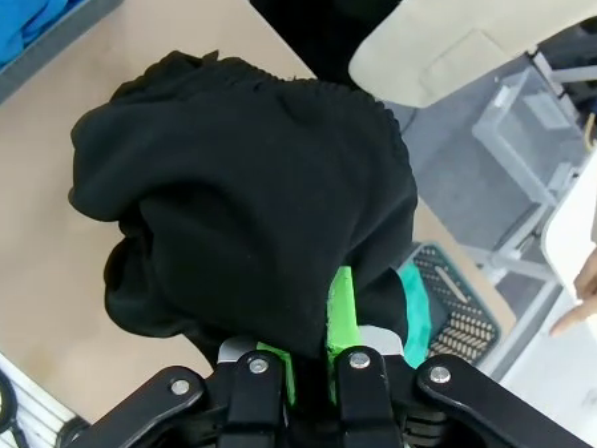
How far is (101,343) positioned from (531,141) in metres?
1.90

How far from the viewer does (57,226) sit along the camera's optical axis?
0.59m

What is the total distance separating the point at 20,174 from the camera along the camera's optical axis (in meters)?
0.57

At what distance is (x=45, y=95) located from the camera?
56.7 cm

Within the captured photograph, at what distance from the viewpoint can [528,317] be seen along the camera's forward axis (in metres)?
2.04

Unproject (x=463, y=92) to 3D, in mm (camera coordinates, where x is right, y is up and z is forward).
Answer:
(663, 529, 1834)

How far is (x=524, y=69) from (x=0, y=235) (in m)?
2.06

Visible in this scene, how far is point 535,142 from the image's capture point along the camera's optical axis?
1929 millimetres

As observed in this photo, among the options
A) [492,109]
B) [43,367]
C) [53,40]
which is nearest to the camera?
[53,40]

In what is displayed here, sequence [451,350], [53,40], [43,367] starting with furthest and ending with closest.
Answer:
[451,350]
[43,367]
[53,40]

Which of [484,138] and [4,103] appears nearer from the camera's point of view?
[4,103]

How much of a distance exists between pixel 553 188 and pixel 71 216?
6.329 feet

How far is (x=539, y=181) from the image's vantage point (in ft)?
5.99

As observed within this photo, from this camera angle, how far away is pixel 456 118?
1.84 m

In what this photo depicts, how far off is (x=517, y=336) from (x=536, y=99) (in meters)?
1.07

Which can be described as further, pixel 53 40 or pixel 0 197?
pixel 0 197

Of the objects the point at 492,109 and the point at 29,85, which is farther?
the point at 492,109

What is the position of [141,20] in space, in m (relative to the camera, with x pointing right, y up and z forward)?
(-0.216, 0.272, 0.596)

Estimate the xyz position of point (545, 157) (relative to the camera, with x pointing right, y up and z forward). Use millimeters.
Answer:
(1095, 287, 1950)

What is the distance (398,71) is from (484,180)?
1321mm

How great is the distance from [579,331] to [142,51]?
198.2 cm

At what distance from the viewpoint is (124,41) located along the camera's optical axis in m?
0.59

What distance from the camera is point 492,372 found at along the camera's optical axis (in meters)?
2.00
